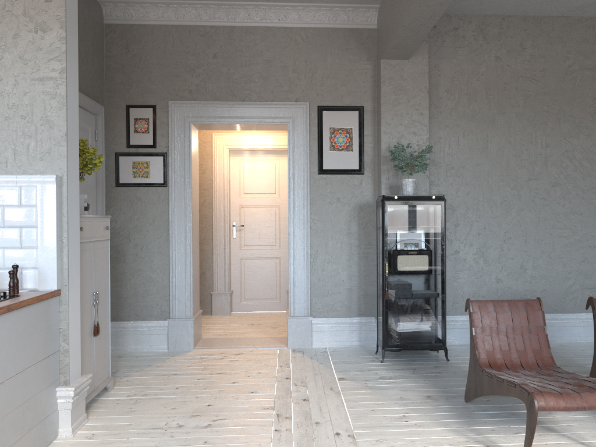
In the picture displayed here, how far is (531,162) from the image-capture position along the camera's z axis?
5.21 metres

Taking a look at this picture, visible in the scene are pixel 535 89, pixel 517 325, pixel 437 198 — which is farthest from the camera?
pixel 535 89

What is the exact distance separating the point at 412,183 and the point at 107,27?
3254 millimetres

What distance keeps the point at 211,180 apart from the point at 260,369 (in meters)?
3.18

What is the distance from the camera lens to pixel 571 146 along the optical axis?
17.2 feet

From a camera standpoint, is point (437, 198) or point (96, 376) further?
point (437, 198)

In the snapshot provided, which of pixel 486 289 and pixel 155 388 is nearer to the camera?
pixel 155 388

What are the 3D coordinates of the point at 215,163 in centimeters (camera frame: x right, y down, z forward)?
(-138, -79, 679)

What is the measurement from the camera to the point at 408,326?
451 cm

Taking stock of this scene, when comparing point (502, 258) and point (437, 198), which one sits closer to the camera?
point (437, 198)

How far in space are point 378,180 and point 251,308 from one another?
9.54ft

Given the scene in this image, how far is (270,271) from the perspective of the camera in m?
7.02

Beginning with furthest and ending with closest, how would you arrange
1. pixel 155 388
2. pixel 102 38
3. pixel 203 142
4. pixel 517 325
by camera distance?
pixel 203 142, pixel 102 38, pixel 155 388, pixel 517 325

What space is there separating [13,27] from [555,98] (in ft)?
15.5

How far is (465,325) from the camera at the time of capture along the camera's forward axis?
5153 mm

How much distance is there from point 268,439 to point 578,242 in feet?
12.7

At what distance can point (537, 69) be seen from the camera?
17.1 ft

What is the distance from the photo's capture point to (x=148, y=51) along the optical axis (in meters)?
4.96

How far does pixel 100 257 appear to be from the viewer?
3665 mm

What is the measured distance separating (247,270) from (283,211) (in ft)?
3.07

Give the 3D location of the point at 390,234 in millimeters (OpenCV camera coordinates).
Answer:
(610, 94, 4497)

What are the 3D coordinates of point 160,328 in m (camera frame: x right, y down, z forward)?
(-1.53, 1.01, 4.96)

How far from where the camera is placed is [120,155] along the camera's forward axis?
16.2 ft
